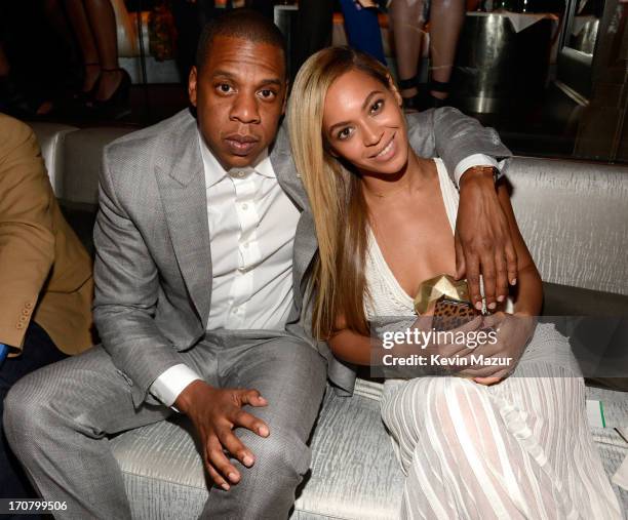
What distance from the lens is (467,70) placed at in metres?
2.66

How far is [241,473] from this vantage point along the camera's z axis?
1.18 meters

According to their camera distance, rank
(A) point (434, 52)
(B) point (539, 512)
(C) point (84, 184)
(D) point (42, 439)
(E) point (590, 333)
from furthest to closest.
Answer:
(A) point (434, 52) → (C) point (84, 184) → (E) point (590, 333) → (D) point (42, 439) → (B) point (539, 512)

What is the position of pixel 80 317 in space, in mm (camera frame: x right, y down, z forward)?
(-713, 176, 1804)

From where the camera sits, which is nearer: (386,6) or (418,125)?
(418,125)

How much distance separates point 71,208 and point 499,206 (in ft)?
4.70

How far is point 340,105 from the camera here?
1.39 m

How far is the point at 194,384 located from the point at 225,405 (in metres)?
0.13

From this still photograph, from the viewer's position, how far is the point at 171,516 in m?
1.39

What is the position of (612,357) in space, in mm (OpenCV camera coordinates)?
(788, 258, 1562)

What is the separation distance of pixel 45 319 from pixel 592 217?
163 cm

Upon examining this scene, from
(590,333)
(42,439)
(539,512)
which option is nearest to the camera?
(539,512)

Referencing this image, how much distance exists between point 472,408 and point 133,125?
185cm

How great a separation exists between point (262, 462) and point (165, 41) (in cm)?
258

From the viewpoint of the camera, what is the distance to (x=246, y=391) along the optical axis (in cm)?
124

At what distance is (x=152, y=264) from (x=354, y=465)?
69 centimetres

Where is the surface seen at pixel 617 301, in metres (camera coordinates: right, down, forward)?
(0.84, 0.11, 1.63)

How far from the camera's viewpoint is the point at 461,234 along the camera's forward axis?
1.37 meters

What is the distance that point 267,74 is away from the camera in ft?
4.33

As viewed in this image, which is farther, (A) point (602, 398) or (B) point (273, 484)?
(A) point (602, 398)

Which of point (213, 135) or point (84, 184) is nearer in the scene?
point (213, 135)

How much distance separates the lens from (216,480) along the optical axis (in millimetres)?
1183

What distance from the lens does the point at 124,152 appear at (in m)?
1.40
